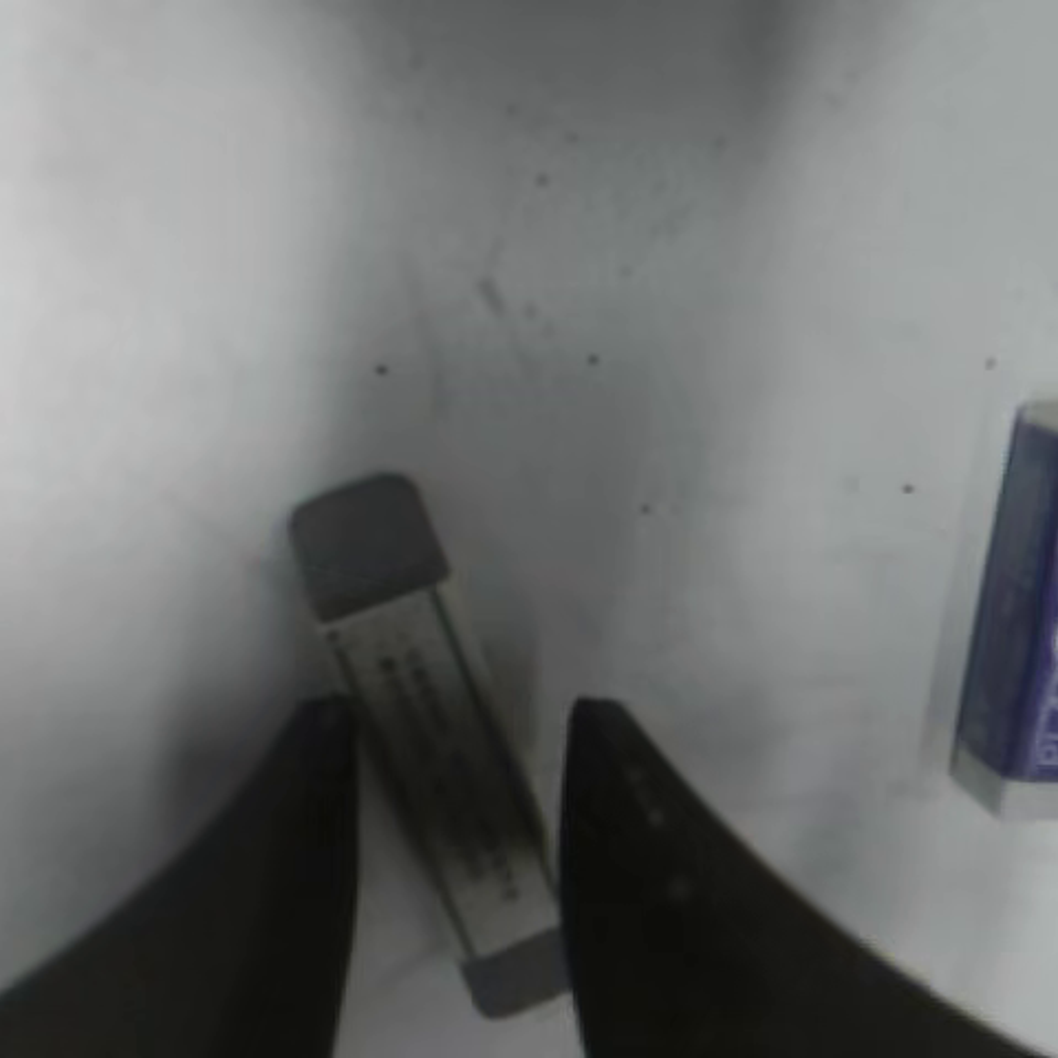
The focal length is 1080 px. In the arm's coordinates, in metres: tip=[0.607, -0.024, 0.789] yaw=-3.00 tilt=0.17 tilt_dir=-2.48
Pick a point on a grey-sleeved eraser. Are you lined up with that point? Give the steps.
Grey-sleeved eraser: pixel (426, 739)
Where the gripper would land: (450, 770)
Error right in the image ~ -0.004 m
Error up in the image ~ 0.004 m
Image right, in the arm's axes = (cos(yaw), sin(yaw)) = (cos(-3.00), sin(-3.00)) = (-0.990, -0.141)
Image up, in the arm's axes = (-sin(yaw), cos(yaw)) = (0.141, -0.990)
Move = error right * image right + error up * image up = -0.004 * (-0.990, -0.141) + 0.004 * (0.141, -0.990) = (0.005, -0.003) m
New position = tip + move = (0.607, -0.024) + (0.005, -0.003) = (0.612, -0.027) m
Distance to move = sqrt(0.005**2 + (-0.003)**2) = 0.006 m
Lined up (within 0.02 m)? 0.006 < 0.02, so yes
